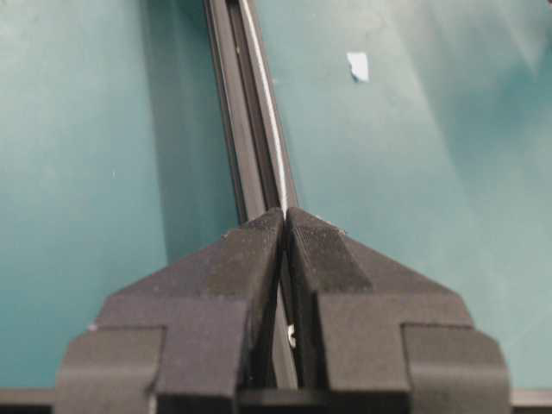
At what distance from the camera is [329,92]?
271 mm

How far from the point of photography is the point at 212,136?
0.247 meters

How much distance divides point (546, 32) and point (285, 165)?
0.214 m

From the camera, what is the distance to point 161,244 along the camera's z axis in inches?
8.62

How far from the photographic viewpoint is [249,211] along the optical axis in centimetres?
19.3

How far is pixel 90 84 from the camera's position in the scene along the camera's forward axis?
0.249 m

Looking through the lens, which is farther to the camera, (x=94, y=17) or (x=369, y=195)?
(x=94, y=17)

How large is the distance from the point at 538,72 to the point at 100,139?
0.237 meters

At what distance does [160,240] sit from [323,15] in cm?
15.7

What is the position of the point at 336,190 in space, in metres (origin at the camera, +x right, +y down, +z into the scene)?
(0.031, -0.006, 0.246)

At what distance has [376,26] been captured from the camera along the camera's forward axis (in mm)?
298

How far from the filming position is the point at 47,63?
0.251 m

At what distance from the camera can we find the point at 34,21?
0.261m

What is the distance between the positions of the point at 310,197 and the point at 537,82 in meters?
0.155

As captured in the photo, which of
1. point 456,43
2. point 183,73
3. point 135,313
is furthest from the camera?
point 456,43

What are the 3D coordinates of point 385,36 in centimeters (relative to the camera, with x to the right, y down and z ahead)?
(6.4, -9.0, 29.6)

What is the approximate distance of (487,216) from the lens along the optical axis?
252 mm

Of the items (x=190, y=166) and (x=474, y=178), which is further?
(x=474, y=178)

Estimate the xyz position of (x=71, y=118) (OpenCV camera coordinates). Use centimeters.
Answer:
(-8.6, -3.7, 23.9)

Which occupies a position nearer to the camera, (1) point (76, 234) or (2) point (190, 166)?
(1) point (76, 234)

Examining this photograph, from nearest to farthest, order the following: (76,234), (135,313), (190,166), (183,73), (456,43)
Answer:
(135,313)
(76,234)
(190,166)
(183,73)
(456,43)

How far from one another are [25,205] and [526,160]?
0.232 metres

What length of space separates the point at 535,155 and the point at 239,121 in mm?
158
